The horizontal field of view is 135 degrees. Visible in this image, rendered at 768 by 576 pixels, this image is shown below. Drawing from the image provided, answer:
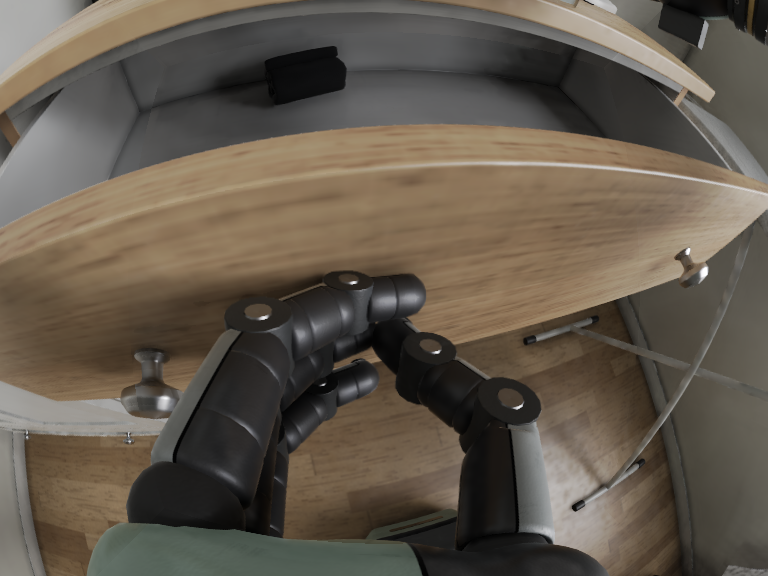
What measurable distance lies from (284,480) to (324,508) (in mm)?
892

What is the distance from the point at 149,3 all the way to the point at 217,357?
20.6 cm

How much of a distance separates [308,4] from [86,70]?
0.569 feet

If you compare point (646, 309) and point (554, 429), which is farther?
point (646, 309)

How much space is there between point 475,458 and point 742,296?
48.24 inches

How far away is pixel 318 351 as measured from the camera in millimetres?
108

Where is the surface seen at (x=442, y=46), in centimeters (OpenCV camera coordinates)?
(8.3, -34.3, 36.9)

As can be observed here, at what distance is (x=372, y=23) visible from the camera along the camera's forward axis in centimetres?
32.2

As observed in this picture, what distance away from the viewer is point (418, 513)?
77.8cm

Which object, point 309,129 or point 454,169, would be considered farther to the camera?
point 309,129

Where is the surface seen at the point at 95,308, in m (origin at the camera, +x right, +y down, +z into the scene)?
(-0.105, 0.007, 0.086)

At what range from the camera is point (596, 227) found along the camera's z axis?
0.405ft

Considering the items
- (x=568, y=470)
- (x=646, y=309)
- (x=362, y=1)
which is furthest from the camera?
(x=646, y=309)

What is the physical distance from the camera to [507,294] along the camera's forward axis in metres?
0.17

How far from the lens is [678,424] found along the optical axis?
839 mm

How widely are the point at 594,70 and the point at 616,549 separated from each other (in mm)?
1449

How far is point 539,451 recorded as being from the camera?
71mm

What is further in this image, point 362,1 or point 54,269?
point 362,1

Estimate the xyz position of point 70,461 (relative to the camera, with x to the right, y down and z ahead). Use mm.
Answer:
(-1133, 627, 658)

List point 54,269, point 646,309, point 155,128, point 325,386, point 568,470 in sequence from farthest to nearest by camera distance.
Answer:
point 646,309, point 568,470, point 155,128, point 325,386, point 54,269

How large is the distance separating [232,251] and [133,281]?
1.46 inches

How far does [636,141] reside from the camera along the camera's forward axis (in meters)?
0.34

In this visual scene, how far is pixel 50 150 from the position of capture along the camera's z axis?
0.16 meters
